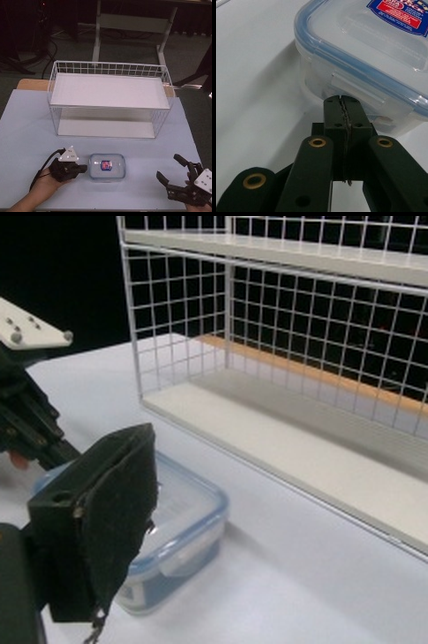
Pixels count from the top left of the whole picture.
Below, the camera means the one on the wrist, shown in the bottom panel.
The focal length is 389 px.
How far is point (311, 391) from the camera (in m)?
0.508
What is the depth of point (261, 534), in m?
0.307
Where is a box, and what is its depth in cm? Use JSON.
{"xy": [179, 514], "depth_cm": 24.9}
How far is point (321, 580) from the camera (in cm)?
27.1
